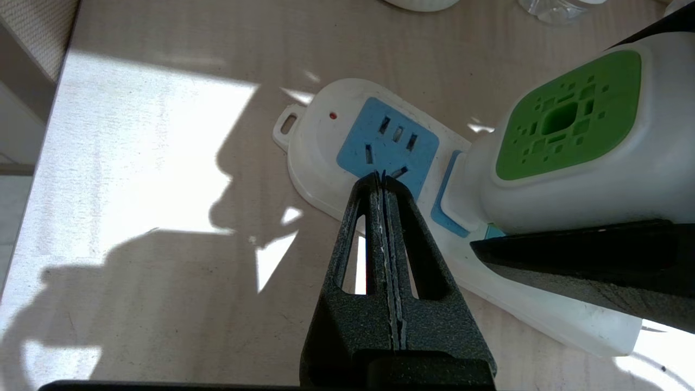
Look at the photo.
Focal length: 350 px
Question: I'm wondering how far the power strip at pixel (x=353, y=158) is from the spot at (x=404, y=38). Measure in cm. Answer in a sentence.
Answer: Between the spot at (x=404, y=38) and the power strip at pixel (x=353, y=158), the distance is 10.0 centimetres.

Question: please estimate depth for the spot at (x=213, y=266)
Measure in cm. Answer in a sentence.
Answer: The z-distance from the camera to the spot at (x=213, y=266) is 14.5 centimetres.

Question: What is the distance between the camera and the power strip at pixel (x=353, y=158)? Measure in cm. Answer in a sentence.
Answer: The power strip at pixel (x=353, y=158) has a depth from the camera of 13.8 centimetres.

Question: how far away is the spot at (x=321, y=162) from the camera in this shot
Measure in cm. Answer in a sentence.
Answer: The camera sees the spot at (x=321, y=162) at a depth of 13.7 centimetres.

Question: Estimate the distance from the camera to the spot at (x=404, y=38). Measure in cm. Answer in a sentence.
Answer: From the lens, the spot at (x=404, y=38) is about 19.9 centimetres away.

